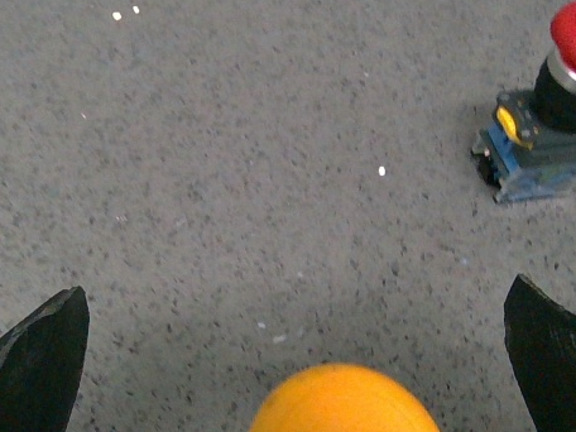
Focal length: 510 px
Input: what correction lines the end effector up with the yellow cap at 340,426? horizontal and vertical
Reply in plain English.
Output: 0.9 centimeters right and 1.3 centimeters down to line up with the yellow cap at 340,426.
